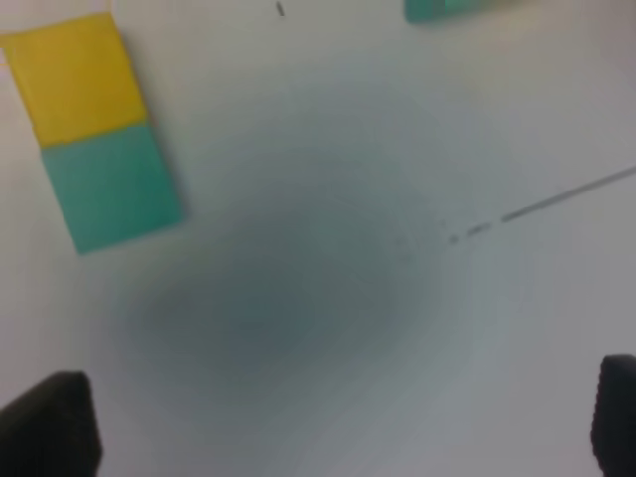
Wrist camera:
### Camera-to-pixel [331, 330] range, in millimetres? Format: JSON
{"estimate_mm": 332}

### Camera-to-pixel [575, 439] range, in millimetres? Format: JSON
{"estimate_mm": 422}

### Camera-to-pixel [486, 66] range, in millimetres? Format: JSON
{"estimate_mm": 350}

### Camera-to-pixel [195, 56] range, in millimetres? Format: JSON
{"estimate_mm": 284}

